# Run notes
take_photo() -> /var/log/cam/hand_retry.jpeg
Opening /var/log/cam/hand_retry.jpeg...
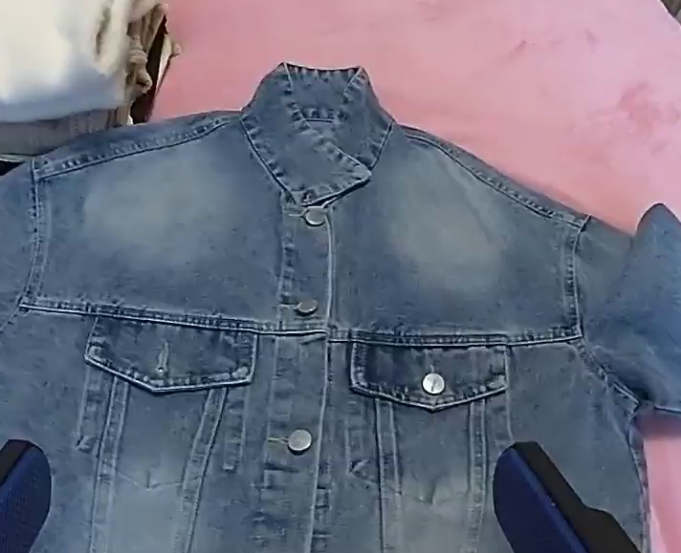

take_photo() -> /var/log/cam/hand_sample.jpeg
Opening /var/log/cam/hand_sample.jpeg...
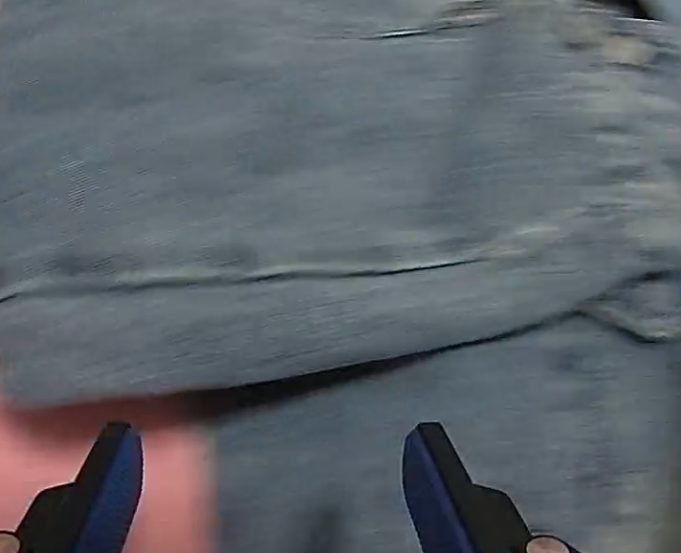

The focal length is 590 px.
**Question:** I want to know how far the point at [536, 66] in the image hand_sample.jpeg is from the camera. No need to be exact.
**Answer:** 213 mm

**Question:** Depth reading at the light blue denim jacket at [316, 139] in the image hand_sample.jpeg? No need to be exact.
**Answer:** 177 mm

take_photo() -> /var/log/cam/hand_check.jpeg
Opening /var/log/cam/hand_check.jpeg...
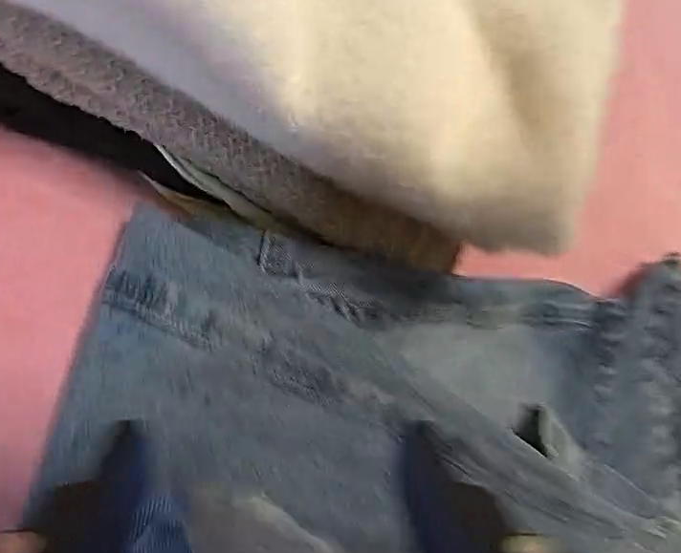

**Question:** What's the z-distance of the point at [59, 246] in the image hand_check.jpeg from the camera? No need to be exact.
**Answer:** 227 mm

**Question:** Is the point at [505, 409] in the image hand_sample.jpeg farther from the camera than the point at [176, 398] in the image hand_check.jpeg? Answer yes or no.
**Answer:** No

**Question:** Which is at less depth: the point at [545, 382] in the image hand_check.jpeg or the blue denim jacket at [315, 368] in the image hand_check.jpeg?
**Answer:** The blue denim jacket at [315, 368] in the image hand_check.jpeg

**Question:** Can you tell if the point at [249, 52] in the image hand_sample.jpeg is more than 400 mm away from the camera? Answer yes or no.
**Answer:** No

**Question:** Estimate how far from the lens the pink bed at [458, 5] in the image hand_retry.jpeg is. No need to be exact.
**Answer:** 750 mm

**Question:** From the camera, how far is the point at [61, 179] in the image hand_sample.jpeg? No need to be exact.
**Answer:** 149 mm

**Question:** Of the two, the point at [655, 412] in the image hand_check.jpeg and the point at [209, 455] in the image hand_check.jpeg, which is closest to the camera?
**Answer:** The point at [209, 455] in the image hand_check.jpeg

